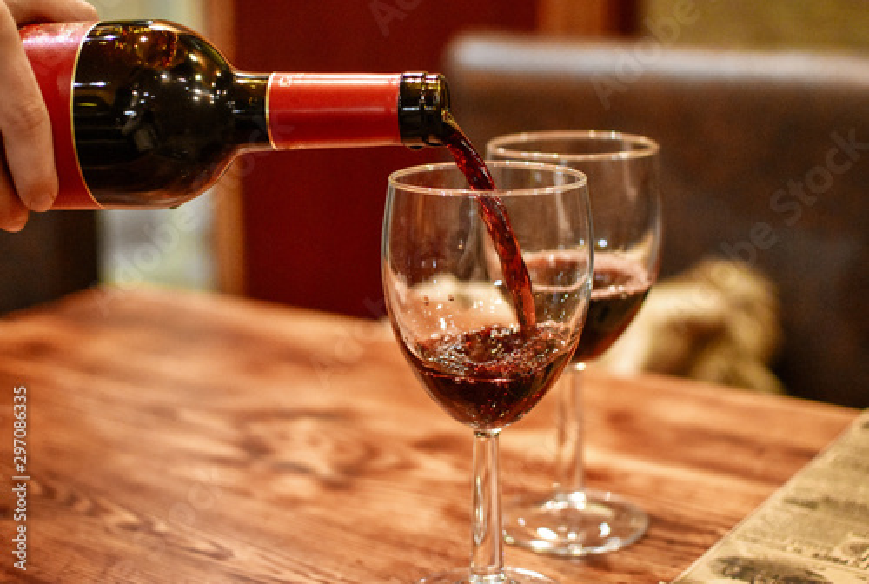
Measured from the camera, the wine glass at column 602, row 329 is 0.712 metres away.
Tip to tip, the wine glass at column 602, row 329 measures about 0.184 metres.
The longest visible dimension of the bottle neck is 0.081 metres.
